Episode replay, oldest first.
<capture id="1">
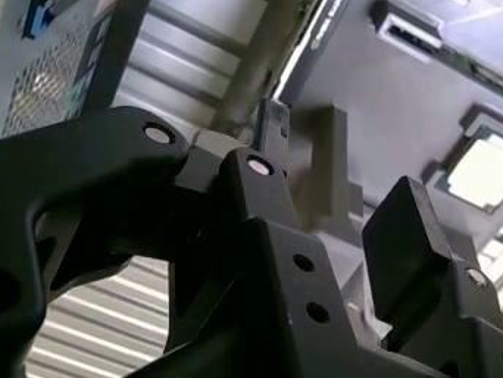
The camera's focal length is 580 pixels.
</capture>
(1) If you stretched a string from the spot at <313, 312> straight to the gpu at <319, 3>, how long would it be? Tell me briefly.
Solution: ~207 millimeters
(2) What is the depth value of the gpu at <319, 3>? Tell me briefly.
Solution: The camera is 260 millimeters from the gpu at <319, 3>.
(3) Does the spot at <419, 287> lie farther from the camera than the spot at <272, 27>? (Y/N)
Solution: N.
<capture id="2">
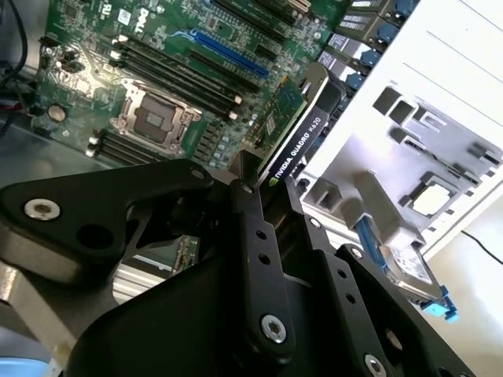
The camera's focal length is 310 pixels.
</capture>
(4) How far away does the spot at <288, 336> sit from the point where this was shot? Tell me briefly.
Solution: Estimated at 62 millimeters.
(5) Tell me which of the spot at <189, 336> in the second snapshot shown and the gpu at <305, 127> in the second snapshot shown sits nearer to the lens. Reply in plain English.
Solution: The spot at <189, 336> in the second snapshot shown, I think.
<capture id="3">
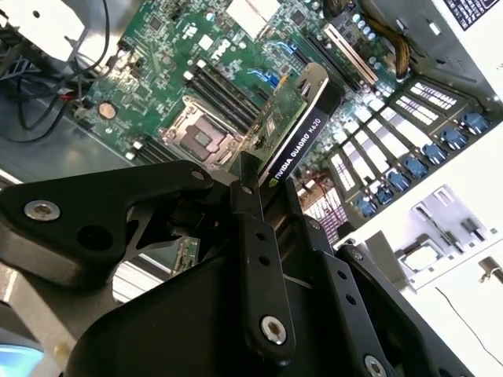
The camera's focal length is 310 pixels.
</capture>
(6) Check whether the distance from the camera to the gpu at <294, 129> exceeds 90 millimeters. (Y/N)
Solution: Y.
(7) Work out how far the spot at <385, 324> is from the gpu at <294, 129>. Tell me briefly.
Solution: Straight line: 78 millimeters.
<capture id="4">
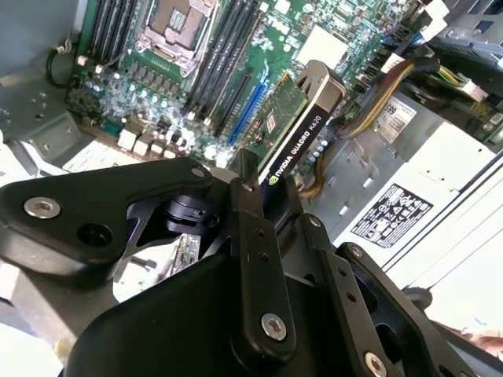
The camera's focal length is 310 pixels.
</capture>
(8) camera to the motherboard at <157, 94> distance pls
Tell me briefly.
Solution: The motherboard at <157, 94> sits about 381 millimeters away.
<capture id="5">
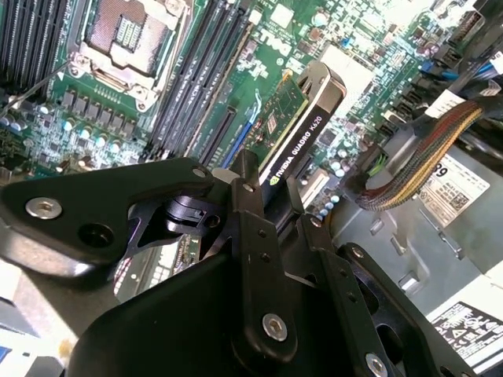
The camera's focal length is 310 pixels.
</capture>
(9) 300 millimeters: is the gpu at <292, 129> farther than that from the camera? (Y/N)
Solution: N.
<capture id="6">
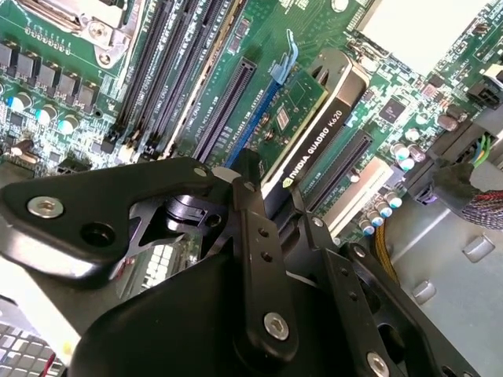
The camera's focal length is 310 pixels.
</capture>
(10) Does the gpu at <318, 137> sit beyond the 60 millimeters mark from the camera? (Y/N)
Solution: Y.
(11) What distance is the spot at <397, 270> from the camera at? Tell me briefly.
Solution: 199 millimeters.
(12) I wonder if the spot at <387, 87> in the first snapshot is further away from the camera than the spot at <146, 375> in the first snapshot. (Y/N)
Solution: Y.
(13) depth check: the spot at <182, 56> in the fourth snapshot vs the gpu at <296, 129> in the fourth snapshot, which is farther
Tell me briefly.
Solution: I think the spot at <182, 56> in the fourth snapshot.
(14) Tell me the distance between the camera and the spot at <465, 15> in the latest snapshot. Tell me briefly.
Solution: Roughly 151 millimeters.
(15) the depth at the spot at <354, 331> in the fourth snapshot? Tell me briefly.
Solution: Roughly 71 millimeters from the viewpoint.
